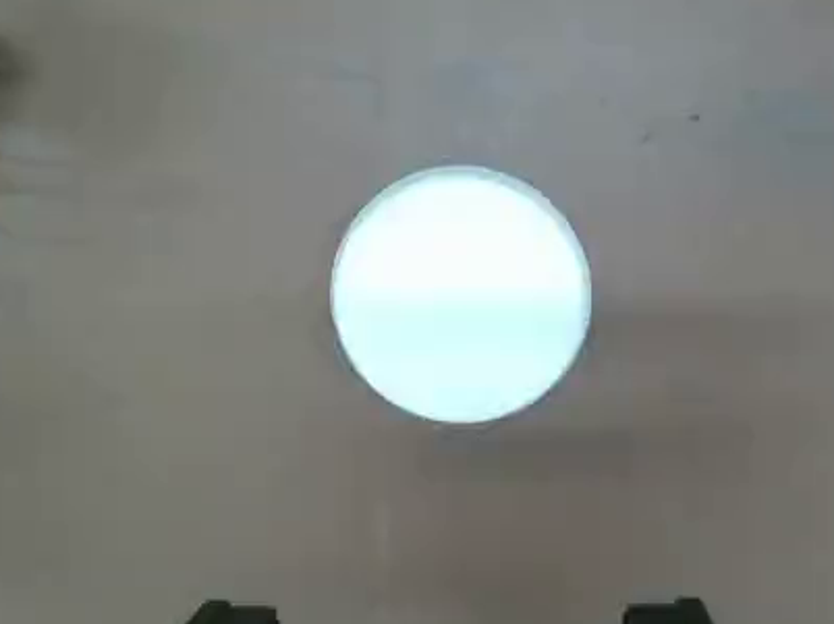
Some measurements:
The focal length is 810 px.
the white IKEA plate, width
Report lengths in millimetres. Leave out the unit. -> 176
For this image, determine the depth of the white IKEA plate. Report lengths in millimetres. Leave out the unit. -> 541
